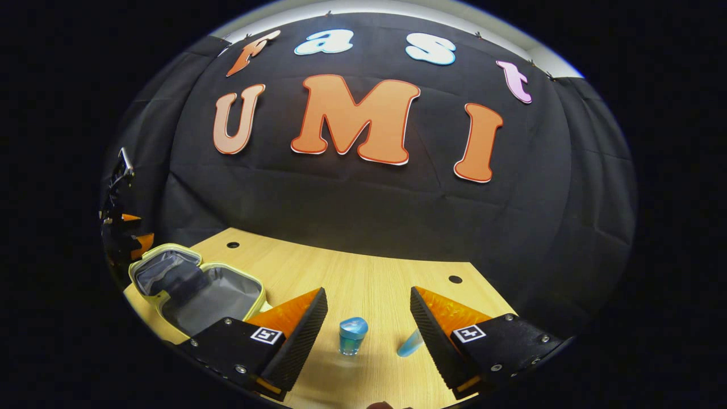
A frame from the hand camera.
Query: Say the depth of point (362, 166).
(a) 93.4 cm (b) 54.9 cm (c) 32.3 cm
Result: b
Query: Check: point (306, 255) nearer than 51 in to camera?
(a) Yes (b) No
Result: a
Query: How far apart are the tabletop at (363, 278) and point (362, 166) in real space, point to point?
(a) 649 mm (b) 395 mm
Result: b
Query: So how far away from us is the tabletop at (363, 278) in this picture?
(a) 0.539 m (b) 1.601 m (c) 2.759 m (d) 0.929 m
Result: a
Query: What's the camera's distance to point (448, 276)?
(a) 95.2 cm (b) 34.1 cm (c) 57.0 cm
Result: c
